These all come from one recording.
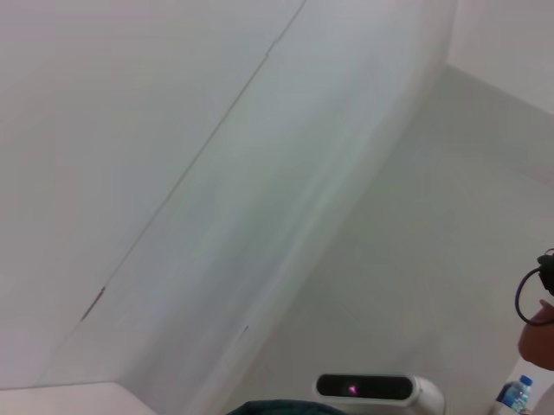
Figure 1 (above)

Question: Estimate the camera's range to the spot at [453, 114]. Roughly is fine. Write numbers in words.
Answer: One hundred seventy-one centimetres

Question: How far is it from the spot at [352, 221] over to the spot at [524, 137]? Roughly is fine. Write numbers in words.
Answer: Sixty centimetres

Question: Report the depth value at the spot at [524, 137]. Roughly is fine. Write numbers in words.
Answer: One hundred sixty-seven centimetres

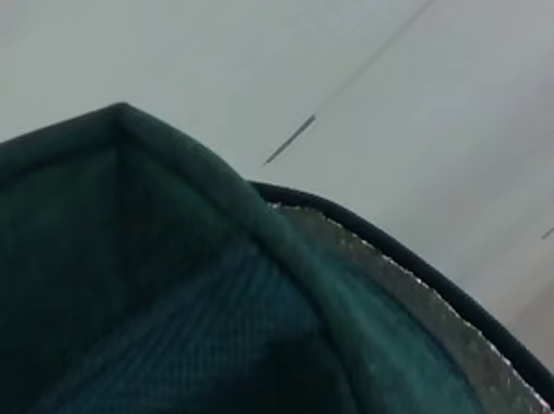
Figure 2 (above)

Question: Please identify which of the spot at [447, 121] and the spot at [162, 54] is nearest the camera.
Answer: The spot at [162, 54]

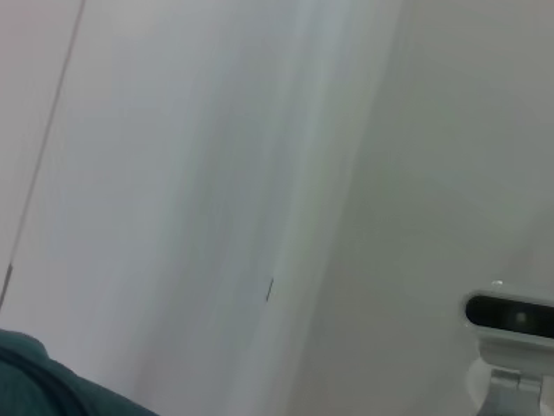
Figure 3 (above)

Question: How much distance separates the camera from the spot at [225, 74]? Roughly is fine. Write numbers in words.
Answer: One hundred two centimetres

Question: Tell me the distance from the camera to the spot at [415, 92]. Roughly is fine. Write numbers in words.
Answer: One hundred seventy-three centimetres

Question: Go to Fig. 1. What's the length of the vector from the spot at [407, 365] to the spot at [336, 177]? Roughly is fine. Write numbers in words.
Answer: Sixty-seven centimetres

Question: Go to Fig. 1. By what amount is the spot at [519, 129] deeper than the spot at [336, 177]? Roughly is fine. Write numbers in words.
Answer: Forty centimetres

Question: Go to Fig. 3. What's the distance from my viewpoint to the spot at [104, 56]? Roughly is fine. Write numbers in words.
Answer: Seventy-seven centimetres

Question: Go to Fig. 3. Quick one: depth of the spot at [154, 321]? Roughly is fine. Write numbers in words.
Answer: One hundred two centimetres

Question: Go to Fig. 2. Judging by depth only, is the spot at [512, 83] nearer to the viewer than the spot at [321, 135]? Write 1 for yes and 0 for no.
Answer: 0

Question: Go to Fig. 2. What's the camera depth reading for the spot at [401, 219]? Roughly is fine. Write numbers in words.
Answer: Ninety-seven centimetres

